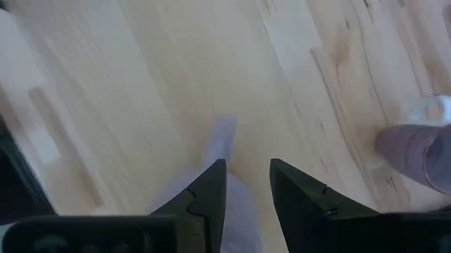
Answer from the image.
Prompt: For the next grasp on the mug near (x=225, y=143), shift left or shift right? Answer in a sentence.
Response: The lateral correction needed for the mug near (x=225, y=143) is to the left.

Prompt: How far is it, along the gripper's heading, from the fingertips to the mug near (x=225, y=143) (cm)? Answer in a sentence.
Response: Looking down the gripper's axis, the fingertips are behind the mug near (x=225, y=143) by 9.3 centimetres.

